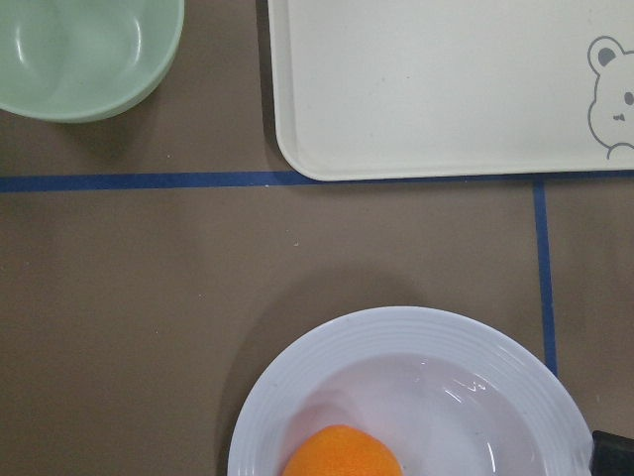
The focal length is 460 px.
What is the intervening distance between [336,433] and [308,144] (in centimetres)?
19.5

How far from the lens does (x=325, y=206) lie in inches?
12.83

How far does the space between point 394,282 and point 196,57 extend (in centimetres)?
20.9

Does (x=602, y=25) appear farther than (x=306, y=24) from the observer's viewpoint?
Yes

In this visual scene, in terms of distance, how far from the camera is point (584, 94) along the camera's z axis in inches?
14.36

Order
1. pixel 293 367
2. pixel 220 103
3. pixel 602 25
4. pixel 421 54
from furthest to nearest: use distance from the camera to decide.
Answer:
pixel 602 25
pixel 421 54
pixel 220 103
pixel 293 367

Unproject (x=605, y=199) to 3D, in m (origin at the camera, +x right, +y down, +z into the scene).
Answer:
(0.231, -0.032, 0.366)

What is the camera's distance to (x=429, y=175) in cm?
32.7

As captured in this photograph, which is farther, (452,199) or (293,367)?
(452,199)

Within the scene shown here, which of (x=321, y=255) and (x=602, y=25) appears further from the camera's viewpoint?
(x=602, y=25)

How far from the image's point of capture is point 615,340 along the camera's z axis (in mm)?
362

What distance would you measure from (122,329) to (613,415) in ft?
1.224

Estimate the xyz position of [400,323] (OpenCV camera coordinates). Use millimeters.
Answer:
(54, 54, 297)

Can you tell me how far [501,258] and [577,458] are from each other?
15.0cm

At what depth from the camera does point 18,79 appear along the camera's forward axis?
274 millimetres

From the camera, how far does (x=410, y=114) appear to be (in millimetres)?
338

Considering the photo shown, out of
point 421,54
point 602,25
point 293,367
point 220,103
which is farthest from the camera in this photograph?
point 602,25

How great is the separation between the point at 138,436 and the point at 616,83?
44.6 centimetres

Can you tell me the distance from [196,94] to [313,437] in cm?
24.2

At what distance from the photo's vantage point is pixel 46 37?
28.8cm

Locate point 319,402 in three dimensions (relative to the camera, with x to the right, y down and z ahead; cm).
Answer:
(0.2, 10.7, 30.3)

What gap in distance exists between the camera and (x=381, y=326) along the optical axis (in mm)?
296

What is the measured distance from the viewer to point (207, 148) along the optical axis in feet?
1.027
